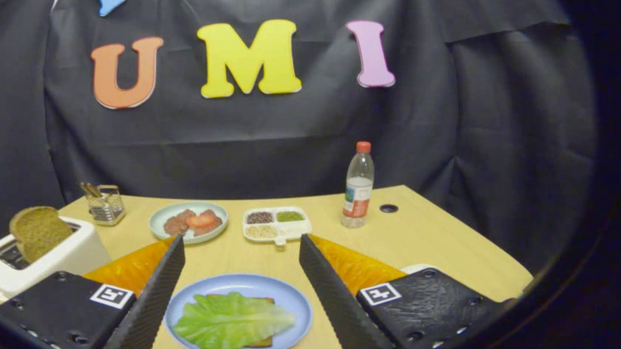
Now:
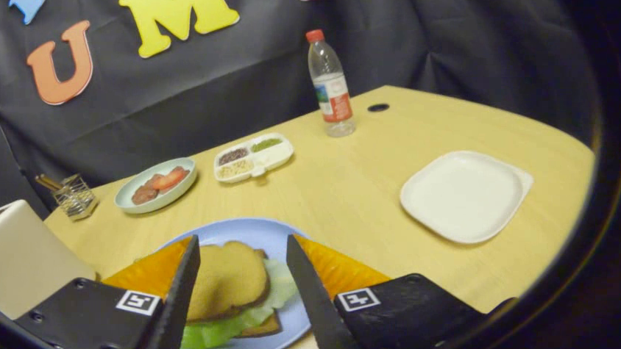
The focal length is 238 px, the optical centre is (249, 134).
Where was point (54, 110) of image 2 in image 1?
[104, 111]
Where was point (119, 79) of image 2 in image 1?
[174, 108]
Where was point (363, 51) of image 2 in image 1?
[396, 144]
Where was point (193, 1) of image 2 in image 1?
[265, 57]
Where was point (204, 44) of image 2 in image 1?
[262, 103]
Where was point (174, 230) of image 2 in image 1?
[199, 268]
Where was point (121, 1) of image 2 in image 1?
[199, 32]
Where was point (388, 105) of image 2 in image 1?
[397, 208]
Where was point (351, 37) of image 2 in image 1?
[391, 128]
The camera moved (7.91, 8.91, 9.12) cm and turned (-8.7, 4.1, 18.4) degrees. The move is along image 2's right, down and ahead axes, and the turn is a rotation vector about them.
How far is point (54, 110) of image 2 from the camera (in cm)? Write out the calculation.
In image 1: (104, 111)
Lens distortion: too large to triangulate
Depth ≈ 66.2 cm
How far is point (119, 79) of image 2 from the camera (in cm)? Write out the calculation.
In image 1: (174, 108)
Lens distortion: too large to triangulate
Depth ≈ 69.9 cm
